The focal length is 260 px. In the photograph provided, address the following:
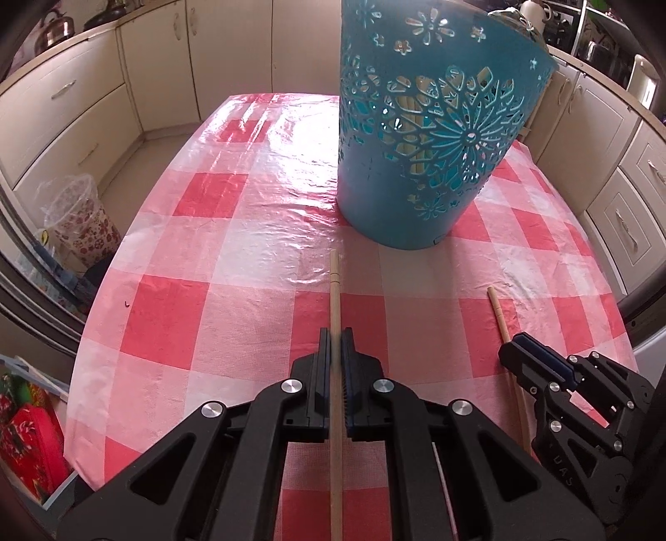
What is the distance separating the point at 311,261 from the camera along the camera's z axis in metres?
0.166

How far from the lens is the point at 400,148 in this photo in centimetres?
11.3

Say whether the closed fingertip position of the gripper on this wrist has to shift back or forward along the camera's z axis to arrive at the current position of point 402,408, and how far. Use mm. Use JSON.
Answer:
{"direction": "back", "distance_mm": 64}

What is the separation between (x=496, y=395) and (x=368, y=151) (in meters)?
0.167

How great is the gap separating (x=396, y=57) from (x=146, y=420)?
214 millimetres

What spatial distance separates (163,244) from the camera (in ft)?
0.523

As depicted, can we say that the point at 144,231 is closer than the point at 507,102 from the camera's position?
No

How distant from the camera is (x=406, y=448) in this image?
0.051 metres

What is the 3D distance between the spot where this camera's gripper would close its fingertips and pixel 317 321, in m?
0.017

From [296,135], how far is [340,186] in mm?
121

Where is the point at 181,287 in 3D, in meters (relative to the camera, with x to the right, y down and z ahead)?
(-0.096, 0.011, 0.144)

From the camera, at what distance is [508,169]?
0.904 ft

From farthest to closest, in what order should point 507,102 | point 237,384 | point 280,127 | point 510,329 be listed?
point 280,127 → point 510,329 → point 237,384 → point 507,102

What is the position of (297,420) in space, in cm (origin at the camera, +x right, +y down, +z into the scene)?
(-1.0, 4.6, 6.8)

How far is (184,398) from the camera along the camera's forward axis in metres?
0.108

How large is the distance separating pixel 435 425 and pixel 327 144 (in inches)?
10.30

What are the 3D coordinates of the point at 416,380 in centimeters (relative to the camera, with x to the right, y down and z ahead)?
(4.7, 6.2, 12.8)

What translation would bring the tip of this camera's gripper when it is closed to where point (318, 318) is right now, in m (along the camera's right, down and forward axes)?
(-0.007, -0.007, 0.015)

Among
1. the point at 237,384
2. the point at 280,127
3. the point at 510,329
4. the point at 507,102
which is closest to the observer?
the point at 507,102

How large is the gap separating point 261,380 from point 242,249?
3.45 inches

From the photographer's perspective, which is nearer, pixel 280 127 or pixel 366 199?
pixel 366 199

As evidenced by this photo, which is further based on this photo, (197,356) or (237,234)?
(237,234)

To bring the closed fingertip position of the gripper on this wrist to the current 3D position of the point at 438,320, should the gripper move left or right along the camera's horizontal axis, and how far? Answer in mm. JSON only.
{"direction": "right", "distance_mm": 68}

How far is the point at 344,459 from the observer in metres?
0.102

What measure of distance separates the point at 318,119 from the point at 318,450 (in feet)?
1.084

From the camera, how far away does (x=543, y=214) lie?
233 mm

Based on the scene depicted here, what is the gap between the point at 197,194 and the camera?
19.1 cm
